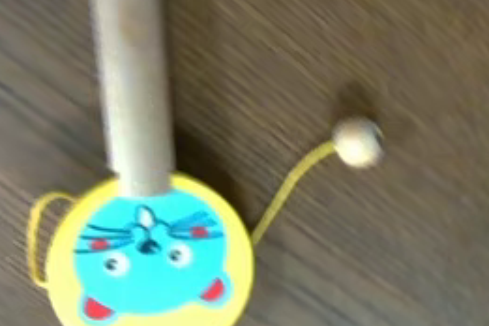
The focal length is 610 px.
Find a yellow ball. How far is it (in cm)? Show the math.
Position in the image: (355, 135)
Edge pixels: (357, 118), (357, 167)
Span in the image = 167 - 118 = 49 px
Physical span ~ 1.3 cm
Depth = focal length * physical span / span in the image = 610 * 1.3 / 49 = 16.2 cm
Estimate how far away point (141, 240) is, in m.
0.152
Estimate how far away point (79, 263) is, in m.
0.148
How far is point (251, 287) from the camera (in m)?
0.173
